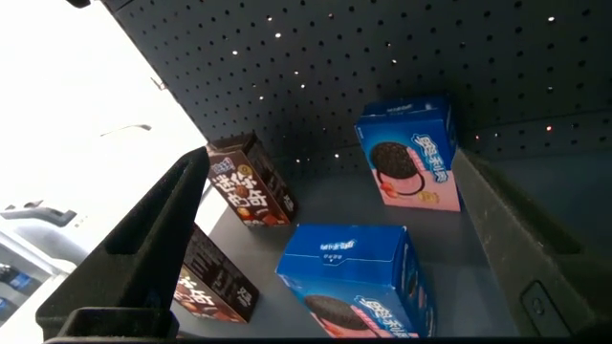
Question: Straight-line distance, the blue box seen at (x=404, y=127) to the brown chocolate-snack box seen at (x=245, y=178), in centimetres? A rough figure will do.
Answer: That's roughly 23 centimetres.

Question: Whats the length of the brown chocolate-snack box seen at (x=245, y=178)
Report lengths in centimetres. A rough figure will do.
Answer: It's about 16 centimetres long.

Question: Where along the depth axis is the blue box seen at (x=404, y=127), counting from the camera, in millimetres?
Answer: Somewhere near 323 millimetres.

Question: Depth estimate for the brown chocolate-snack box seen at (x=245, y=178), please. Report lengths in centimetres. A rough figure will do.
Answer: That's 44 centimetres.

